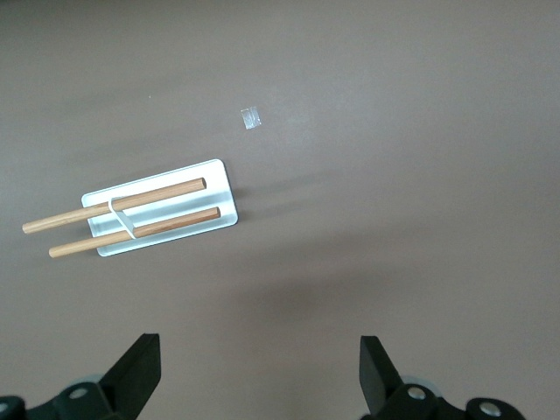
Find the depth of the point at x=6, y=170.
550 millimetres.

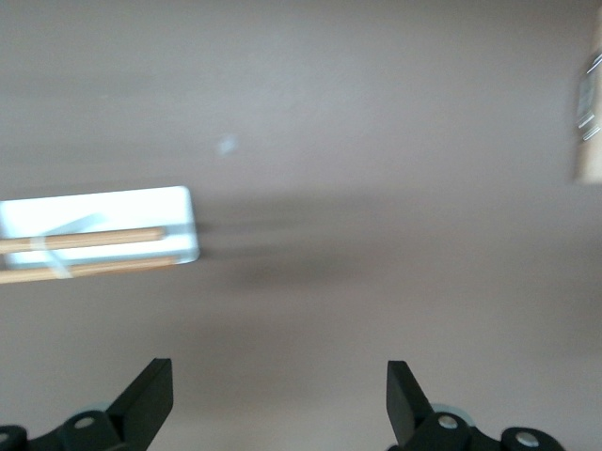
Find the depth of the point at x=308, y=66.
470 millimetres.

